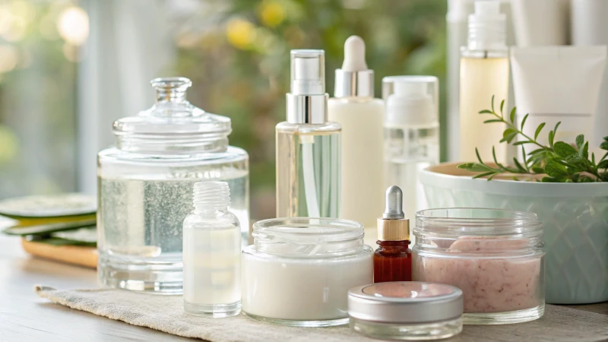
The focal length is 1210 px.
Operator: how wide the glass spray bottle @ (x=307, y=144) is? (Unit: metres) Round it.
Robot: The glass spray bottle @ (x=307, y=144) is roughly 0.04m across.
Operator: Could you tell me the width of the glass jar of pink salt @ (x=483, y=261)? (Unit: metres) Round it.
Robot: To grasp the glass jar of pink salt @ (x=483, y=261), the gripper must open about 0.07m.
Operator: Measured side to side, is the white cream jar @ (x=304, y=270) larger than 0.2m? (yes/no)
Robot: no
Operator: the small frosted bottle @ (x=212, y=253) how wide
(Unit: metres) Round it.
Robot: In reality, the small frosted bottle @ (x=212, y=253) is 0.03m wide.
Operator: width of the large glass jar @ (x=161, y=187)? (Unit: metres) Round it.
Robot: The width across the large glass jar @ (x=161, y=187) works out to 0.10m.
